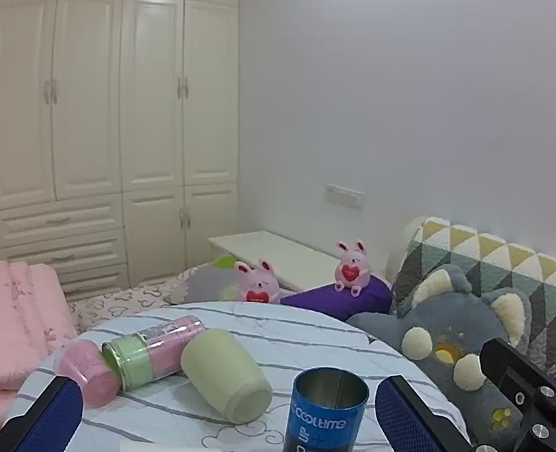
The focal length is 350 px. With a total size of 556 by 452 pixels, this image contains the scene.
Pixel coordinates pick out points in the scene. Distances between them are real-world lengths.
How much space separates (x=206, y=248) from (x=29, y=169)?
4.090 ft

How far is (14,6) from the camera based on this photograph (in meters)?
1.286

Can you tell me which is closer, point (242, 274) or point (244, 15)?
point (242, 274)

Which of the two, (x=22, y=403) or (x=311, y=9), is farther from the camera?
(x=311, y=9)

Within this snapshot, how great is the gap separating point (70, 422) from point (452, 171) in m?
1.343

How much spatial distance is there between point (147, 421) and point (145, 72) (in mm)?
2016

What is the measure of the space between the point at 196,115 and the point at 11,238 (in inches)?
52.54

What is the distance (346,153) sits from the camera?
1.611m

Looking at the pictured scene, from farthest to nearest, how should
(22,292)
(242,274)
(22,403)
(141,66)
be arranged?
(141,66)
(22,292)
(242,274)
(22,403)

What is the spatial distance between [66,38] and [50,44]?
0.099 meters

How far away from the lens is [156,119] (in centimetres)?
197.5

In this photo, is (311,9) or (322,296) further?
(311,9)

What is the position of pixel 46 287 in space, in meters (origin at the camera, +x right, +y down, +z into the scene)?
(-0.902, 0.220, 1.161)

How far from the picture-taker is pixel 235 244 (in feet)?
6.164

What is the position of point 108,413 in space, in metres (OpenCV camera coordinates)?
(-0.191, 0.212, 0.331)

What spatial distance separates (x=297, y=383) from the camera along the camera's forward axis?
0.276m

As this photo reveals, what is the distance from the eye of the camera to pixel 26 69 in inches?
56.67

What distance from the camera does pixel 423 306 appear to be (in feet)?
3.092

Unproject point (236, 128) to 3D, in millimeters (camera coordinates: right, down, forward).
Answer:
(-260, -658, 2313)

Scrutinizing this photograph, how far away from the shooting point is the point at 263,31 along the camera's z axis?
1963 millimetres

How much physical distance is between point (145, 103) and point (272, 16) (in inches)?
36.30

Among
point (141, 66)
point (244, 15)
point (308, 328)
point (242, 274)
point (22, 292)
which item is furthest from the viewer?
point (244, 15)

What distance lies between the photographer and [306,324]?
583mm
